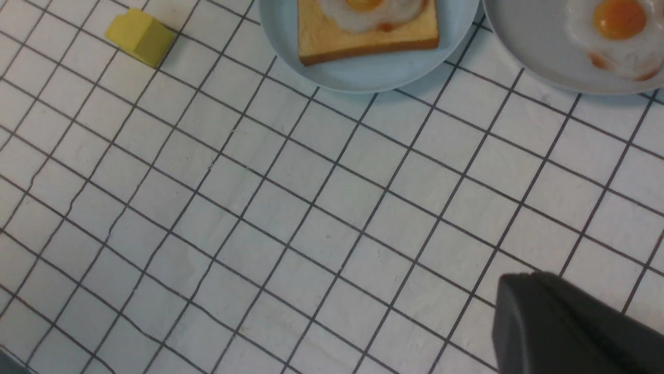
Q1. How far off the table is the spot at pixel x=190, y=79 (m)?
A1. 0.000 m

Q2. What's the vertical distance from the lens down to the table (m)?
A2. 0.377 m

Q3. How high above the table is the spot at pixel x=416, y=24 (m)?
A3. 0.022 m

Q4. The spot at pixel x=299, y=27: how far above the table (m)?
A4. 0.020 m

